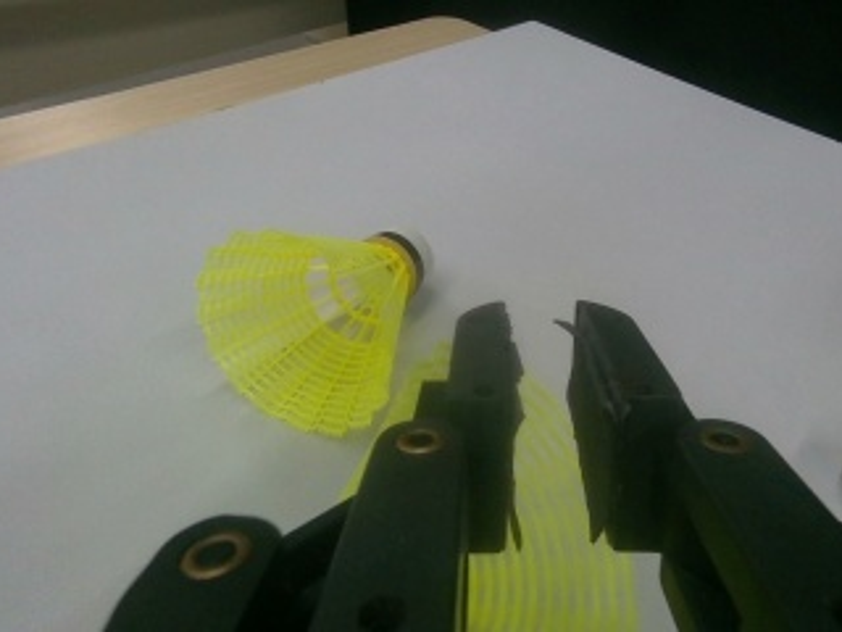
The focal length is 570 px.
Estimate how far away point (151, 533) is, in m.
0.15
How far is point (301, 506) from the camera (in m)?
0.16
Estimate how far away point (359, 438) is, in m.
0.18
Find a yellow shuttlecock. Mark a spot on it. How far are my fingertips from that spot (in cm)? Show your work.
Where the fingertips would meet: at (533, 354), depth ≈ 11.4 cm
Yellow shuttlecock: at (303, 327), depth ≈ 18.6 cm
Ahead = object depth − fingertip depth = 18.6 − 11.4 = 7.2 cm
Right of the fingertips ≈ -6.9 cm
Down from the fingertips ≈ -0.4 cm
Distance = √(ahead² + right² + down²) = √(7.2² + (-6.9)² + (-0.4)²) = 10.0 cm
